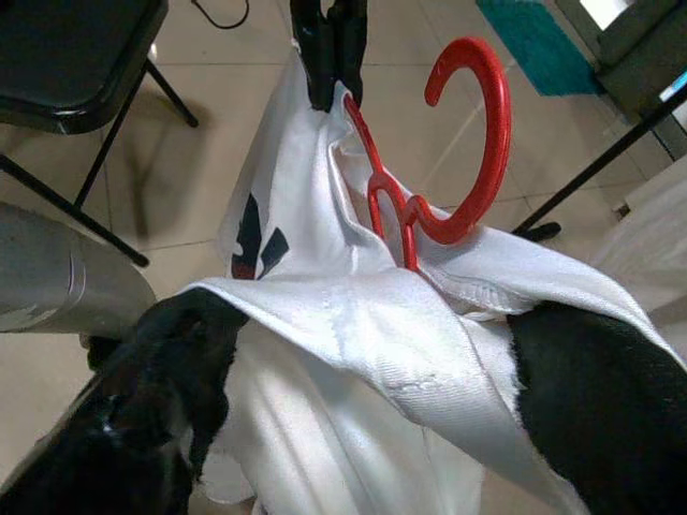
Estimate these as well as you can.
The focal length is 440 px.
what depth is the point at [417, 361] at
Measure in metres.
Approx. 0.075 metres.
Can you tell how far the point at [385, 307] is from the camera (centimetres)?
Approx. 8.0 centimetres.
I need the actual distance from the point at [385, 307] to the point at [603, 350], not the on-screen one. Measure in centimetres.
Approx. 3.5 centimetres.
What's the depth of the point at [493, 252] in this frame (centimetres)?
Approx. 9.5 centimetres.
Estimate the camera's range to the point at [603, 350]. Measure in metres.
Approx. 0.064 metres.
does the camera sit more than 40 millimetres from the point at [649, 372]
Yep.
